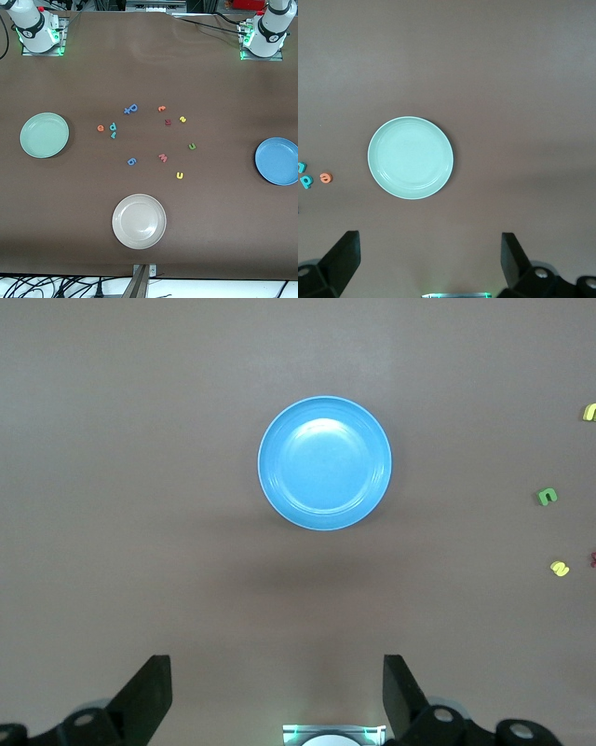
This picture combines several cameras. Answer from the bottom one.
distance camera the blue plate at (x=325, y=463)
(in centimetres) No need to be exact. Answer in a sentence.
The depth of the blue plate at (x=325, y=463) is 55 centimetres.
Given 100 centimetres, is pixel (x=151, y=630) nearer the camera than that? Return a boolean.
true
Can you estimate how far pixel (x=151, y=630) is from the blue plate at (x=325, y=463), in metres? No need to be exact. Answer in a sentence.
The Euclidean distance from the blue plate at (x=325, y=463) to pixel (x=151, y=630) measures 0.42 metres.
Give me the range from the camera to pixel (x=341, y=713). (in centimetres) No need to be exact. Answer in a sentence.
The distance between the lens and pixel (x=341, y=713) is 67 centimetres.
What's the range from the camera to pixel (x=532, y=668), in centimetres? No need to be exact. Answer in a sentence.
From where the picture was taken, pixel (x=532, y=668) is about 63 centimetres away.
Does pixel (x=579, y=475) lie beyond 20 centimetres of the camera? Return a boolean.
true
